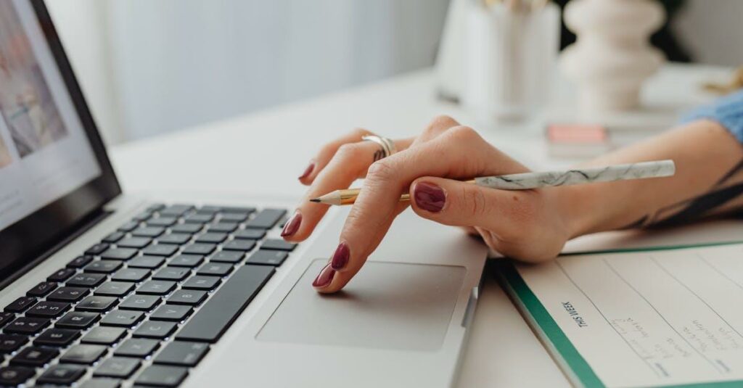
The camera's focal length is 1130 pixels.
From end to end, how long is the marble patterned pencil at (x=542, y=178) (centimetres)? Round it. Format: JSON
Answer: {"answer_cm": 17}
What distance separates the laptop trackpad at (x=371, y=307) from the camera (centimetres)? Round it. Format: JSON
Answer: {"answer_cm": 51}
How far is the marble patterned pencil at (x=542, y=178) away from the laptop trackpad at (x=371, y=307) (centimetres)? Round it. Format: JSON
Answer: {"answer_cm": 10}
